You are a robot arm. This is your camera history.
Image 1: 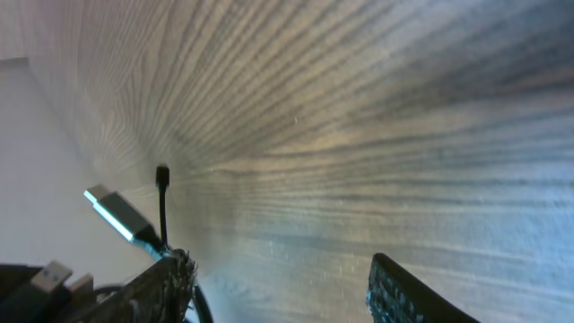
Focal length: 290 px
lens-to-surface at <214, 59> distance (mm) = 197
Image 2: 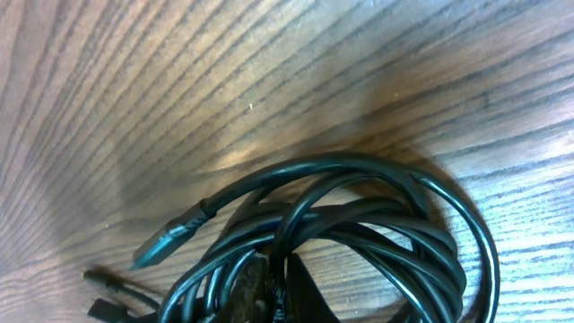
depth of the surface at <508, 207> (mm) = 94
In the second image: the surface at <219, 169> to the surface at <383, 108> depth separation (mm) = 35
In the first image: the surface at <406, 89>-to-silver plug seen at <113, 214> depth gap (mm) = 85
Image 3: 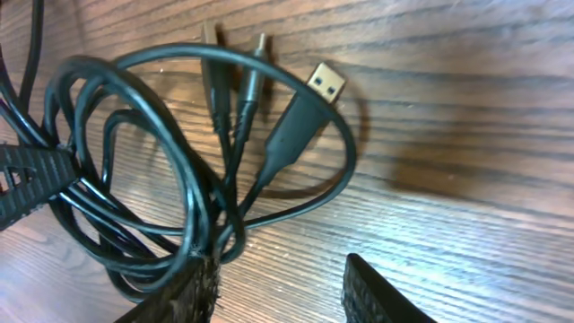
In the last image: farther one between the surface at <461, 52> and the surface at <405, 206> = surface at <405, 206>
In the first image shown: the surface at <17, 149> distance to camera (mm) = 699
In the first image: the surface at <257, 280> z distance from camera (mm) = 329
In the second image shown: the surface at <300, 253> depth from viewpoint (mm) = 131
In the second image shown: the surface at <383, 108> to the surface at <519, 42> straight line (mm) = 40
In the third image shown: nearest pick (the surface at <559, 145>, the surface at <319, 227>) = surface at <559, 145>
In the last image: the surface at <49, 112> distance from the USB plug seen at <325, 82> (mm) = 132
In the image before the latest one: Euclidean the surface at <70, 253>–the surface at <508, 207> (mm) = 264
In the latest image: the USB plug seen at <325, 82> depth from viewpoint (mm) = 112
